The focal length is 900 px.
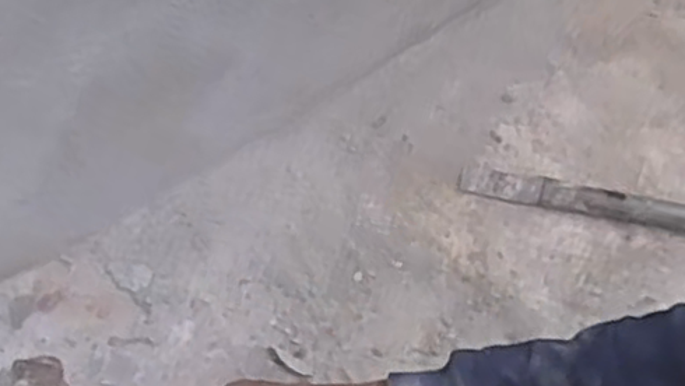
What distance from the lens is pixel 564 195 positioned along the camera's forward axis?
72.0 centimetres

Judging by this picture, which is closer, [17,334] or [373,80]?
[17,334]

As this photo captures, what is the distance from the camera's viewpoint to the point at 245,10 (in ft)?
1.827

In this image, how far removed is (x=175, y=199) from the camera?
2.330 feet

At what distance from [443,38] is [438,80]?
0.037 m

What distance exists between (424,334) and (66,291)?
0.274m

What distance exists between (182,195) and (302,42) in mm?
165

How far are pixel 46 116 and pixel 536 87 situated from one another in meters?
0.419

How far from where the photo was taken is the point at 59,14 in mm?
460

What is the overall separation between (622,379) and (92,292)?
1.326 feet

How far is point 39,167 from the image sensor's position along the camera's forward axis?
1.849 feet

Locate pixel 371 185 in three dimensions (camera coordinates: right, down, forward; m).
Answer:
(0.023, -0.006, 0.733)

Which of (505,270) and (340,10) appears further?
(505,270)

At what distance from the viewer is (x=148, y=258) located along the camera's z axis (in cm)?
69.5

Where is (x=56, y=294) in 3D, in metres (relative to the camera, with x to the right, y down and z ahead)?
(-0.214, 0.076, 0.670)

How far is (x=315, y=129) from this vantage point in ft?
2.411

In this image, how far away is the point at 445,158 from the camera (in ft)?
2.442

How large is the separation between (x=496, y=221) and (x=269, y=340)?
0.206m

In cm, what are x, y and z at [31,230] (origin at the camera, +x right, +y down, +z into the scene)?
(-21.7, 2.6, 62.6)

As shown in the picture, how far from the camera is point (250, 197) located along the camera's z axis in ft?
2.363
